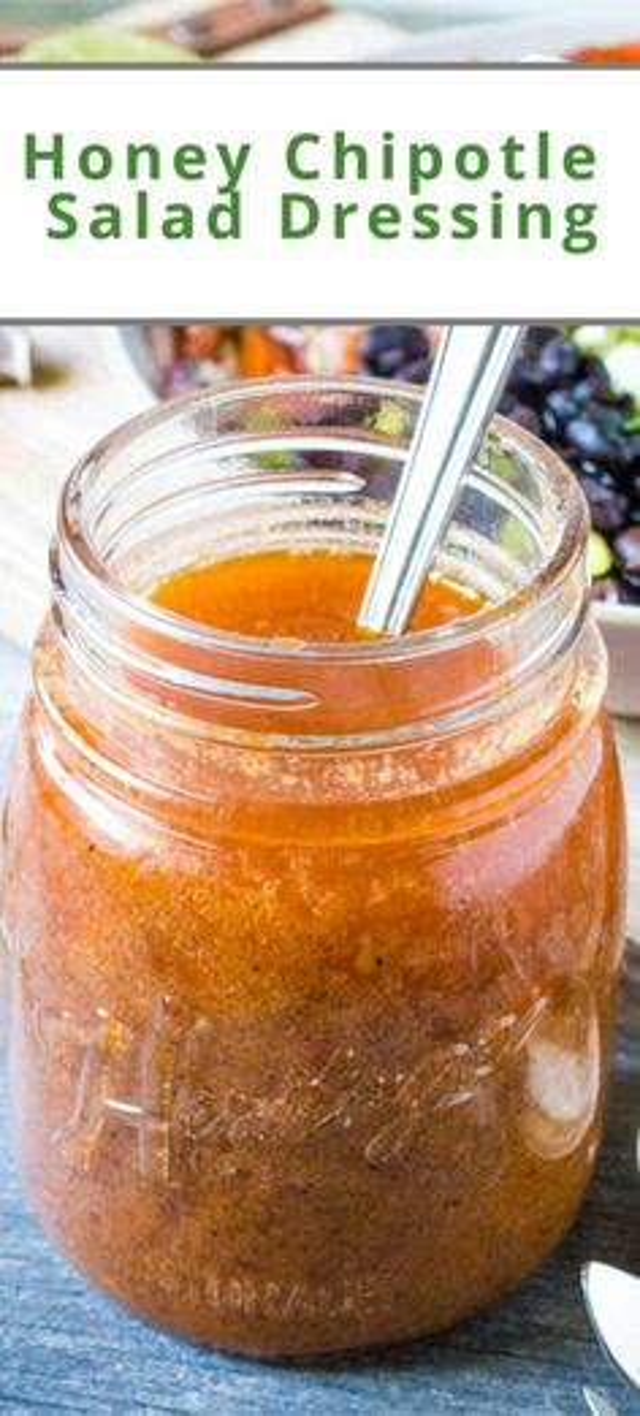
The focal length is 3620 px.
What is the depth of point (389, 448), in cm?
52.1
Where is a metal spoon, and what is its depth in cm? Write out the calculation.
Pixel: (437, 467)
Endpoints: (378, 630), (489, 326)
Apparent span = √((489 - 378)² + (630 - 326)²) = 324 px
Actual span ≈ 4.3 cm
Depth = focal length × actual span / apparent span = 3620 × 4.3 / 324 = 48.0 cm
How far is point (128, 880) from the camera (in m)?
0.480
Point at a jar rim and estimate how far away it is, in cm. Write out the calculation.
Pixel: (313, 652)
Endpoints: (58, 527), (584, 538)
Apparent span = √((584 - 58)² + (538 - 527)²) = 526 px
Actual span ≈ 7.0 cm
Depth = focal length × actual span / apparent span = 3620 × 7.0 / 526 = 48.2 cm
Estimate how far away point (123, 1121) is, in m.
0.497
